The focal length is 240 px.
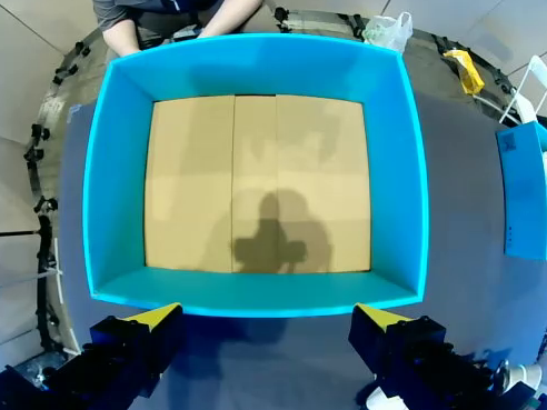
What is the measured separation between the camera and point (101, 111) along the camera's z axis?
0.210m

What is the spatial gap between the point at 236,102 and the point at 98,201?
25.0 centimetres

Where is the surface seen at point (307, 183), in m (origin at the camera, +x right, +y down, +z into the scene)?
(0.050, -0.031, 0.344)

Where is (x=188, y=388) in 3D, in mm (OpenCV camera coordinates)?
(-160, 342, 321)

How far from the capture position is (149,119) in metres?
0.338

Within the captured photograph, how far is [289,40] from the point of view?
0.219 meters

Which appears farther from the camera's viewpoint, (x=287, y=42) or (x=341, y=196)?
(x=341, y=196)

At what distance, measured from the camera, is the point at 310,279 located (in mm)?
304

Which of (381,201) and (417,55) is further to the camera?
(417,55)

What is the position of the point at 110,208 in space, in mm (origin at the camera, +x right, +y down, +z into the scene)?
(-204, 1, 244)

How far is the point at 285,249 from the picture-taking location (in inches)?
13.25

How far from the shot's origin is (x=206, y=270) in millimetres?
332

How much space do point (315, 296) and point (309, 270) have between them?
10.1cm

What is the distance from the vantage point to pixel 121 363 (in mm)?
46

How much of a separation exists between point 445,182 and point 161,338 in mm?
473

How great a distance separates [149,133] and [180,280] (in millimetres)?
244

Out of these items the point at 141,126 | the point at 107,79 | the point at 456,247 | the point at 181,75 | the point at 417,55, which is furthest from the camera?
the point at 417,55

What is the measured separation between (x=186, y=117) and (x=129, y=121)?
0.096m

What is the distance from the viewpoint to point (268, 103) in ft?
1.145

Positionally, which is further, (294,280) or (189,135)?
(189,135)

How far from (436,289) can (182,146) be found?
0.513 metres

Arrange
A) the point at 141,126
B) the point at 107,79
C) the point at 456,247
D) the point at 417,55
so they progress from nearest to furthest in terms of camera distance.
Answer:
the point at 107,79, the point at 141,126, the point at 456,247, the point at 417,55

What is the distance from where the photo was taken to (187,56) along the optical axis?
0.236m
